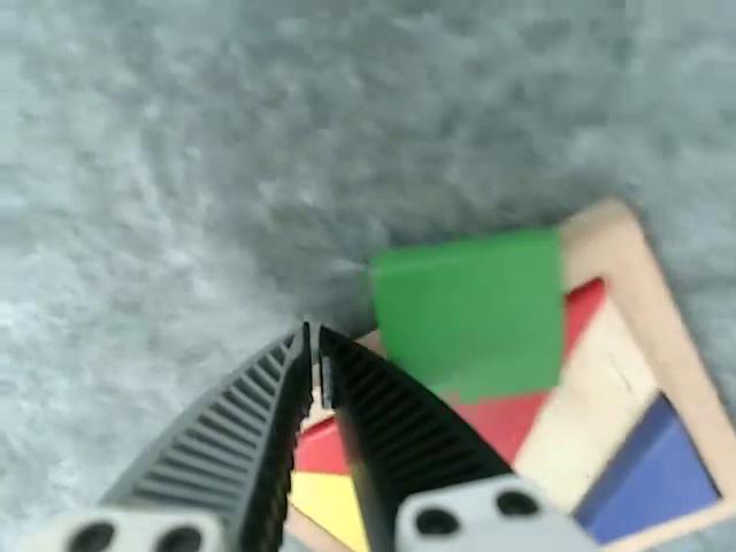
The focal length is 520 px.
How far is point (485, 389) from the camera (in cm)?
12.2
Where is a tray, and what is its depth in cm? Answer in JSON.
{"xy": [646, 257], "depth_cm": 11.1}
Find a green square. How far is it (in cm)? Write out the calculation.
Position in the image: (472, 309)
Opposite edges: (381, 332), (562, 307)
Size in pixels = sqrt((562 - 381)^2 + (332 - 307)^2) = 183 px
Physical size ≈ 3.9 cm
Depth = focal length * physical size / size in pixels = 520 * 3.9 / 183 = 11.1 cm
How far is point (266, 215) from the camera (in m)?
0.104
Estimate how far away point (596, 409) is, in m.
0.139
